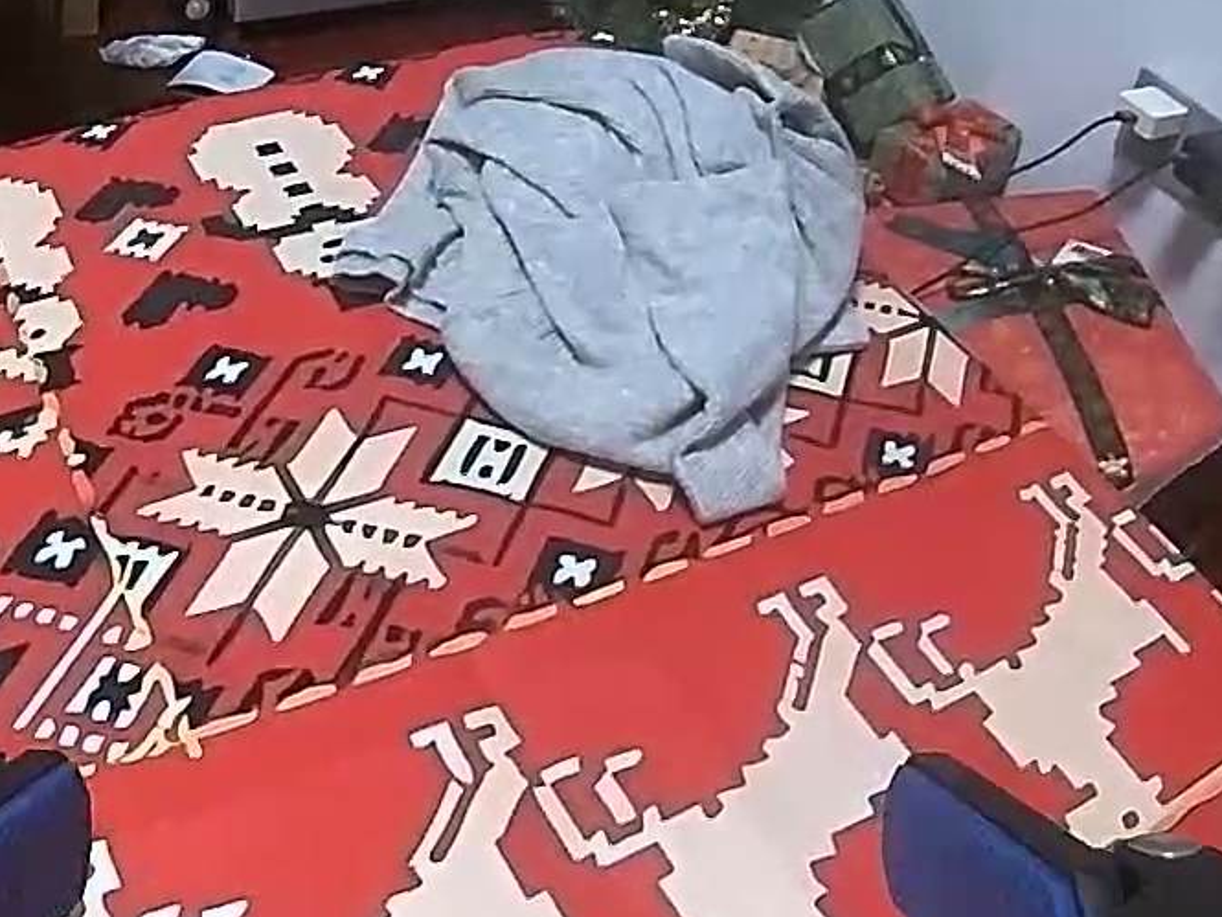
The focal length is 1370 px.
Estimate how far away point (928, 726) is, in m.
0.38
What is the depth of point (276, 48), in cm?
165.6
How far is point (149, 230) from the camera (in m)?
0.53
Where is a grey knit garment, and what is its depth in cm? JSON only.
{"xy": [623, 243], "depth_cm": 48.8}
